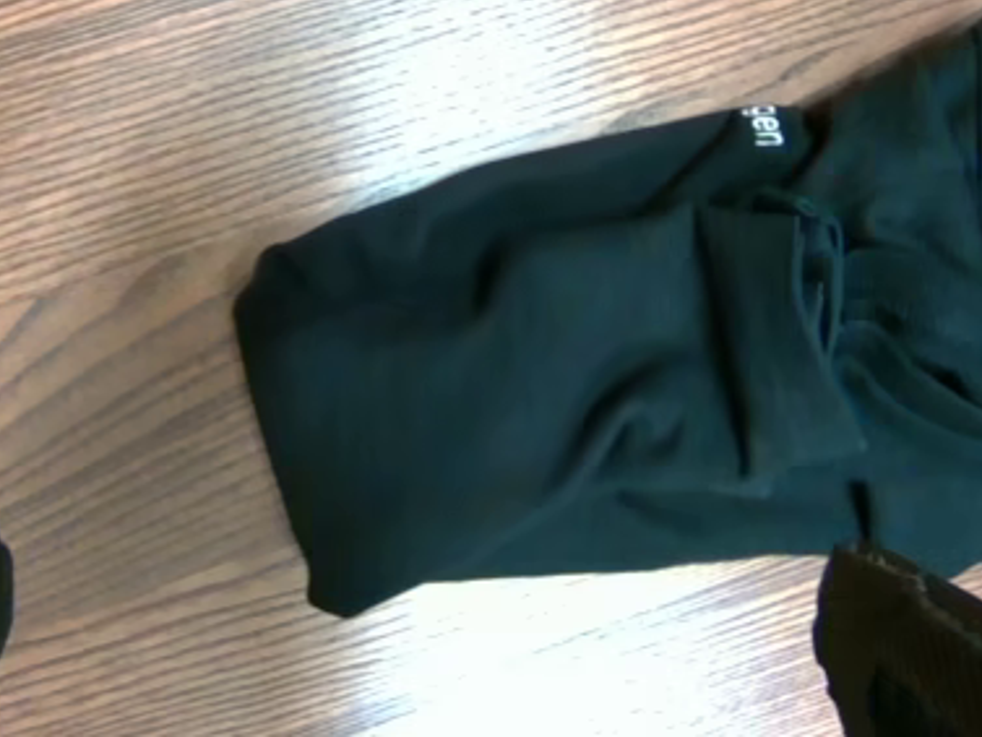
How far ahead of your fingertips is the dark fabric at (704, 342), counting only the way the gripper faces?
The along-axis distance from the fingertips to the dark fabric at (704, 342) works out to 0.172 m.
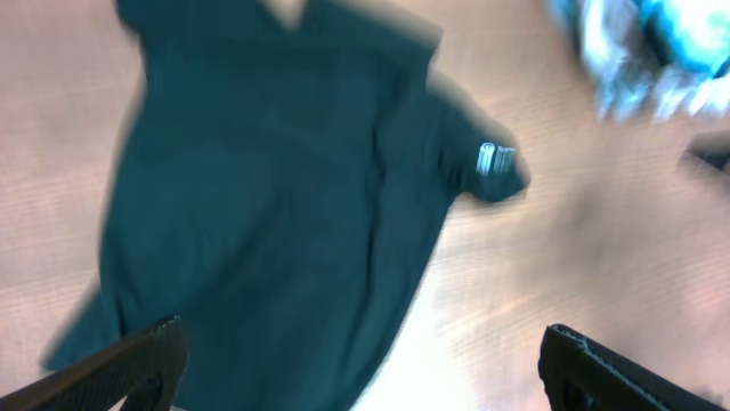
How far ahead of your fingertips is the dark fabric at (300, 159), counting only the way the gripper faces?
The along-axis distance from the fingertips to the dark fabric at (300, 159) works out to 0.390 m.
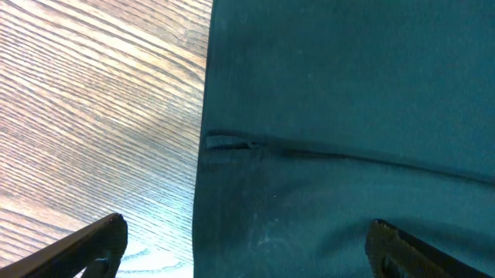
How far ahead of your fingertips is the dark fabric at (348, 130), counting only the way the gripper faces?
The along-axis distance from the fingertips to the dark fabric at (348, 130) works out to 0.105 m.
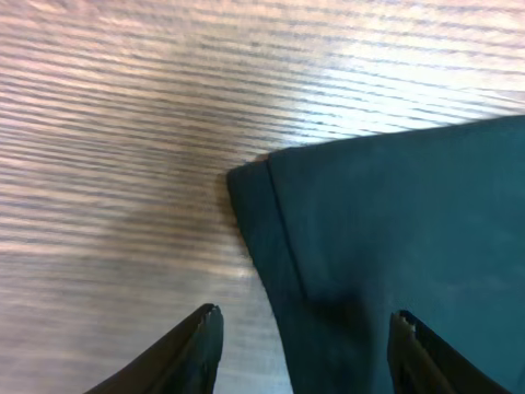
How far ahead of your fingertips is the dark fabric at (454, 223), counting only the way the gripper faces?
The along-axis distance from the fingertips to the dark fabric at (454, 223) works out to 0.049 m.
